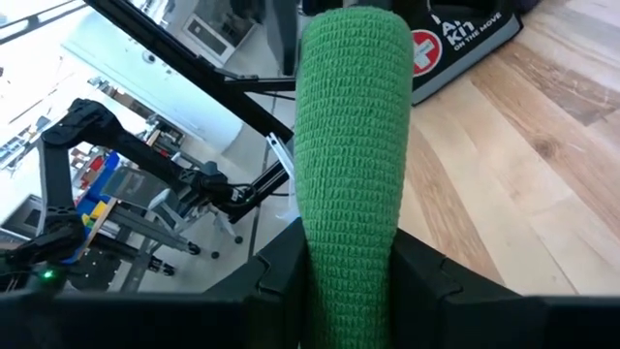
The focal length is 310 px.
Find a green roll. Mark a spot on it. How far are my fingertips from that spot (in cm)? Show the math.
Where the fingertips would meet: pixel (339, 229), depth ≈ 10.9 cm
Green roll: pixel (356, 67), depth ≈ 8.2 cm
Ahead = object depth − fingertip depth = 8.2 − 10.9 = -2.7 cm
Right of the fingertips ≈ 0.2 cm
Down from the fingertips ≈ -4.7 cm
Straight-line distance = √(ahead² + right² + down²) = √((-2.7)² + 0.2² + (-4.7)²) = 5.4 cm
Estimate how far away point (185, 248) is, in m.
3.012
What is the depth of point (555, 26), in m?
0.381
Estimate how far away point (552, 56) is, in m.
0.361
